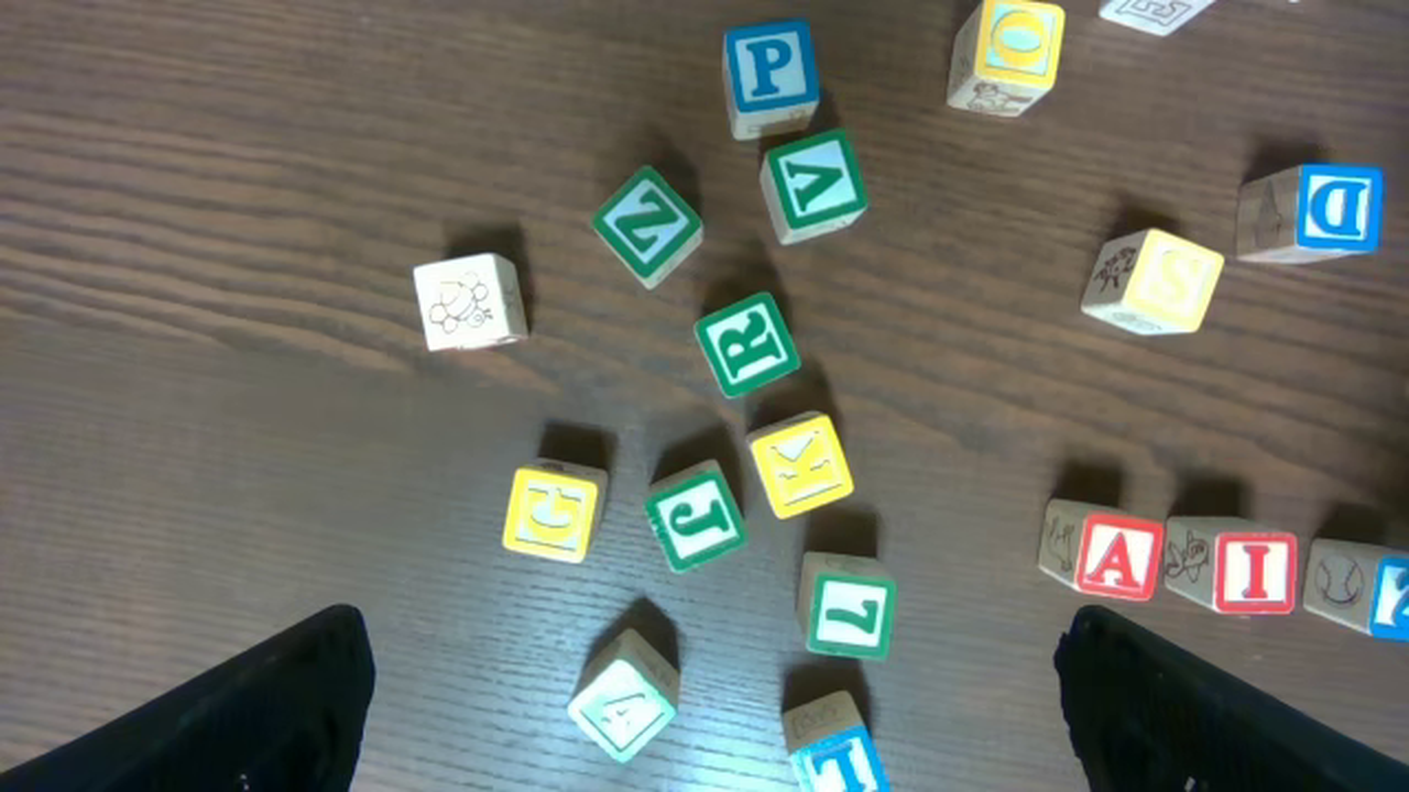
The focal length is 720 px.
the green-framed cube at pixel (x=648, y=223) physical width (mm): 33
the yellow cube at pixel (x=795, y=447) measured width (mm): 30
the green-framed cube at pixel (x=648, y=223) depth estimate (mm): 252
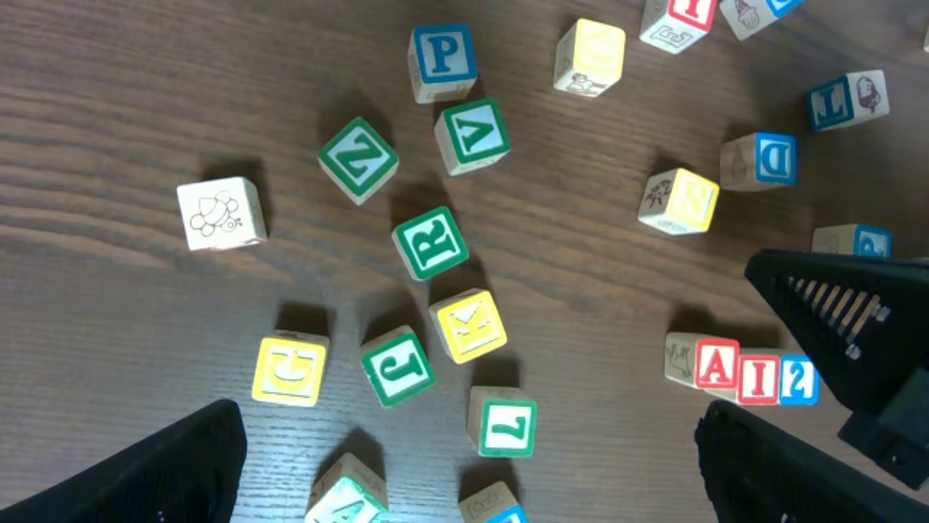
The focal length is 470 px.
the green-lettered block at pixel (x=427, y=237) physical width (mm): 32
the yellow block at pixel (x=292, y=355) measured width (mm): 31
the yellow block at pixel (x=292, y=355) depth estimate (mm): 224
